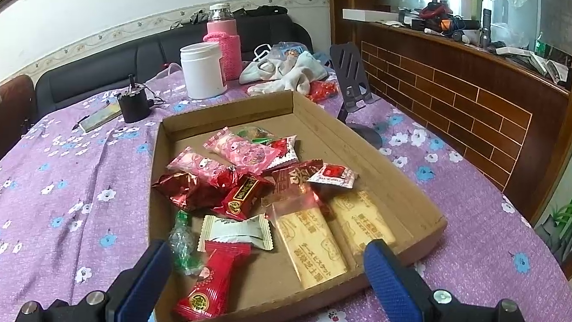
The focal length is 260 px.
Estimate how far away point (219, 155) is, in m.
0.315
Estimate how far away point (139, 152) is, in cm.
34.4
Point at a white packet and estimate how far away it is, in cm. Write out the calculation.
Location: (236, 231)
Edges: (200, 233), (271, 232)
Span in the image = sqrt((271 - 200)^2 + (233 - 232)^2) = 71 px
Physical span ≈ 5.7 cm
Depth = focal length * physical span / span in the image = 260 * 5.7 / 71 = 20.9 cm
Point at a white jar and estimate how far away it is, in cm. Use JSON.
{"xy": [203, 70], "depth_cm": 47.6}
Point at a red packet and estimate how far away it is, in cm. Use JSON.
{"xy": [213, 285], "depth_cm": 15.9}
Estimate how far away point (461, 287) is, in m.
0.142
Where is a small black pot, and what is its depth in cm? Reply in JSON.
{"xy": [133, 104], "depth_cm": 44.4}
